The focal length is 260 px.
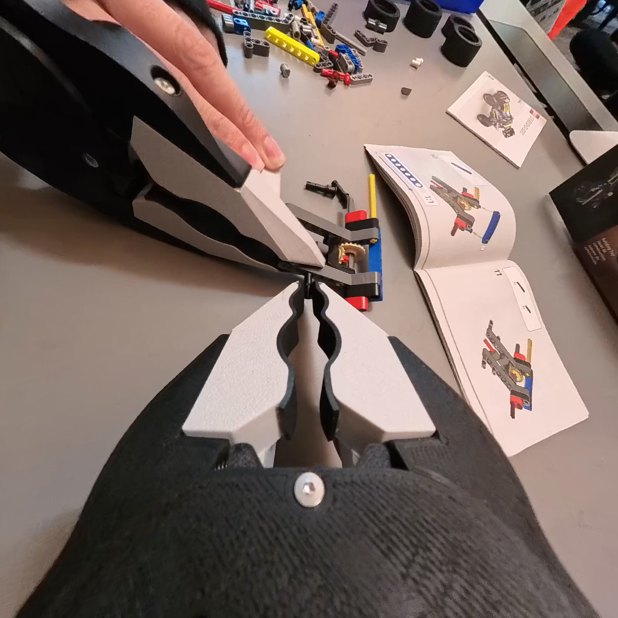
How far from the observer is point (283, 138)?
0.21m

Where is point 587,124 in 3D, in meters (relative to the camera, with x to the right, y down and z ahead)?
(0.416, -0.275, 0.387)

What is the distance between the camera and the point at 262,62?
0.790 ft

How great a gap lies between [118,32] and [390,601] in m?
0.15

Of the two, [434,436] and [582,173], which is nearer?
[434,436]

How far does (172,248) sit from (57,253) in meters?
0.06

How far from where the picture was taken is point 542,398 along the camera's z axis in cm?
19.0

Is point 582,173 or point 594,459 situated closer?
point 594,459

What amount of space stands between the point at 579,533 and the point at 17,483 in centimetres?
30.1

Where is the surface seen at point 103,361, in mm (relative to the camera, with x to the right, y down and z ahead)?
(-102, 26, 128)

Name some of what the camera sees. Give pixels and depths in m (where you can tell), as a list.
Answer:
- yellow axle (371, 194): 0.206 m
- small booklet (498, 117): 0.316 m
- grey table (100, 317): 0.134 m
- open instruction booklet (468, 301): 0.200 m
- partly built lego assembly (354, 254): 0.175 m
- small black pin (307, 279)

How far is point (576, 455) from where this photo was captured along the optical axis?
7.13 inches

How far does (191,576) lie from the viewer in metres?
0.04

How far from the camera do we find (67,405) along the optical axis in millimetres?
119

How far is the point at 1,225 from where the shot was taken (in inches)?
5.39

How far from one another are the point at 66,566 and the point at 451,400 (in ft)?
0.28

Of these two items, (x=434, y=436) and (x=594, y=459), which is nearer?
(x=434, y=436)

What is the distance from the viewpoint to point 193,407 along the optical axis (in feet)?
0.23
